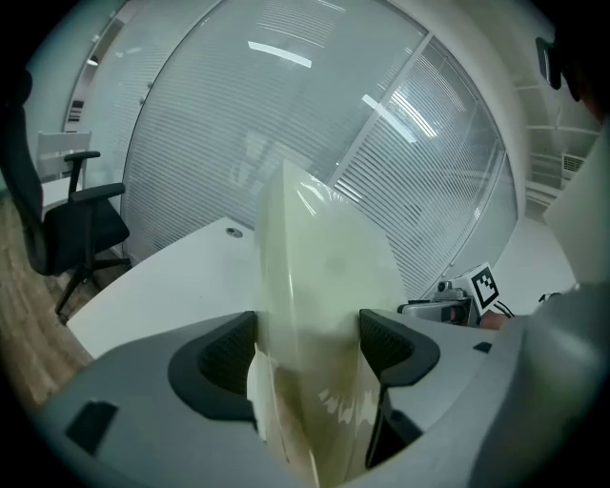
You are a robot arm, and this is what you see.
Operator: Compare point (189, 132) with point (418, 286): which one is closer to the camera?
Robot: Comparing point (189, 132) with point (418, 286), the nearer to the camera is point (189, 132).
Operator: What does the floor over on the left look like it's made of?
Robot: Wood or wood-look planks
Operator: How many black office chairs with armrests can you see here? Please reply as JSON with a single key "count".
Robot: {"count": 1}
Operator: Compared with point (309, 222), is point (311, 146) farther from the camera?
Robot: Yes
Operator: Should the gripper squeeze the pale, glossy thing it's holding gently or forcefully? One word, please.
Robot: Gently
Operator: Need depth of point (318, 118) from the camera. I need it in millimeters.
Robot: The camera depth at point (318, 118) is 453 mm.
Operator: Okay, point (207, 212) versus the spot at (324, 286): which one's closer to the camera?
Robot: Measured from the camera, the closer of point (207, 212) and the spot at (324, 286) is the spot at (324, 286).
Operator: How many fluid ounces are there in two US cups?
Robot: 16 fluid ounces
